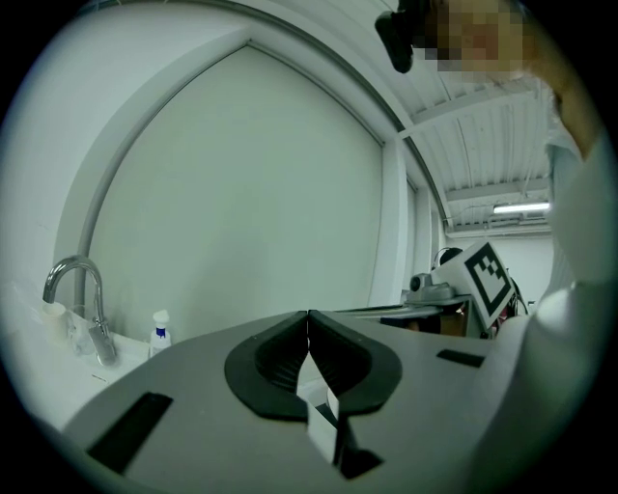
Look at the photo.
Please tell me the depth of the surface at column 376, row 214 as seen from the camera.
42.0 in

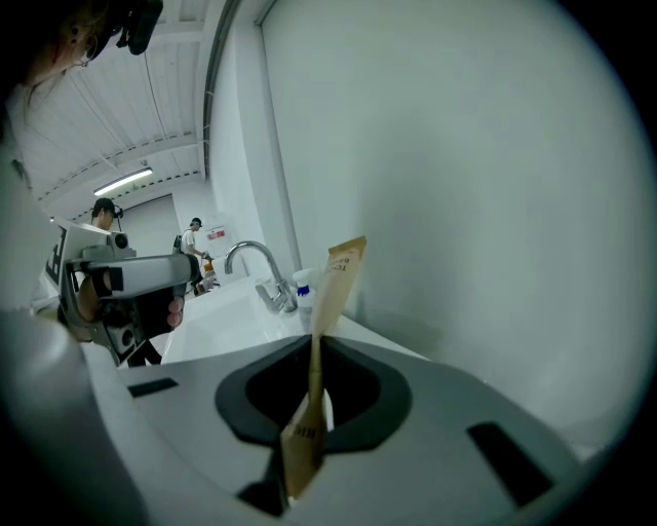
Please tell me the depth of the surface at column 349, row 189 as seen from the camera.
16.4 in

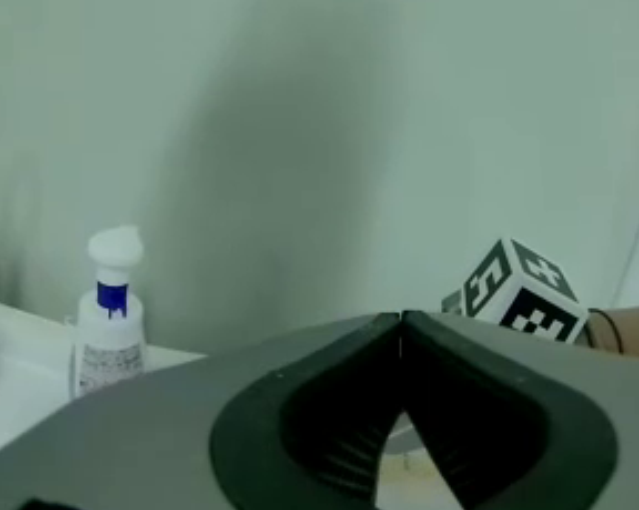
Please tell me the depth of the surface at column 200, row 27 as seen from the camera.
13.8 in

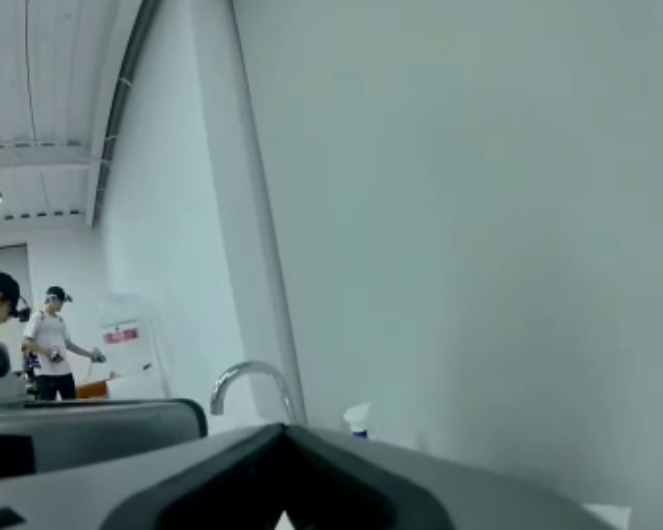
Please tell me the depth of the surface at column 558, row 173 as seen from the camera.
15.0 in

